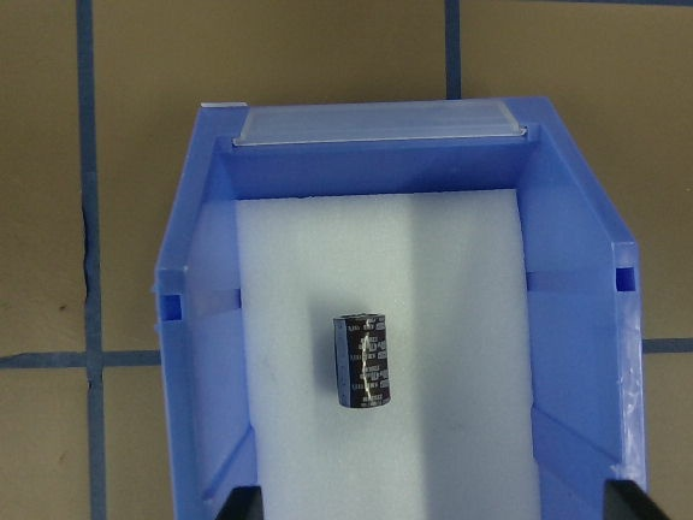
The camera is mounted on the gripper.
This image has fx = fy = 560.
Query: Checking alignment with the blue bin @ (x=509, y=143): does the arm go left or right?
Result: Looks like right.
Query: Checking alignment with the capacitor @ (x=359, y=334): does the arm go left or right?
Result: Looks like left.
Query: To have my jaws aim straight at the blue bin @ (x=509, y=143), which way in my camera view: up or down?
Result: Direction: up.
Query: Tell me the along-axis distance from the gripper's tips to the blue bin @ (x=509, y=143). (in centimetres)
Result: Roughly 16.4 cm ahead of the tips.
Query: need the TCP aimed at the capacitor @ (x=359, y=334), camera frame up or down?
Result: Head up to aim at the capacitor @ (x=359, y=334).
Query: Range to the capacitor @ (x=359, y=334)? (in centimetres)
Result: Its depth is about 31.5 cm.
